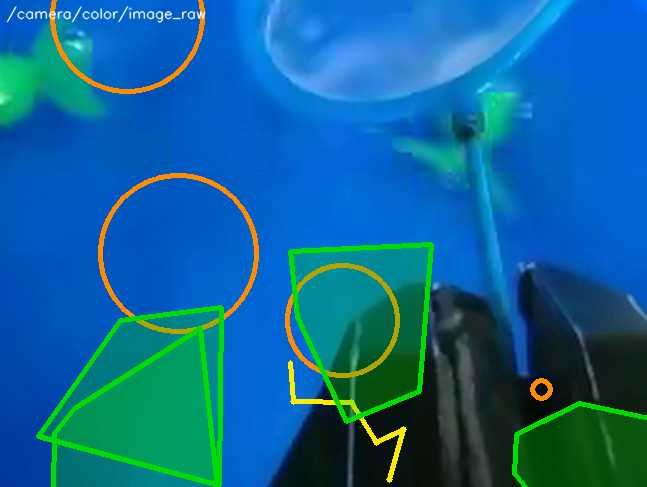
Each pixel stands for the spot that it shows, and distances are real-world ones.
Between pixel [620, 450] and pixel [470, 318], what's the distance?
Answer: 0.020 m.
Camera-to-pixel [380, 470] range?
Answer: 0.065 m.
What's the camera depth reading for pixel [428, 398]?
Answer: 0.070 m.
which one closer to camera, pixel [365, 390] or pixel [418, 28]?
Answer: Pixel [365, 390].
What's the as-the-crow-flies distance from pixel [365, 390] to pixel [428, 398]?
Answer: 0.005 m.
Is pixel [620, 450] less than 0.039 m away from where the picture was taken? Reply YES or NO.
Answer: NO.
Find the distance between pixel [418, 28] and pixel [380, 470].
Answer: 0.126 m.
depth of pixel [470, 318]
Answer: 0.080 m.
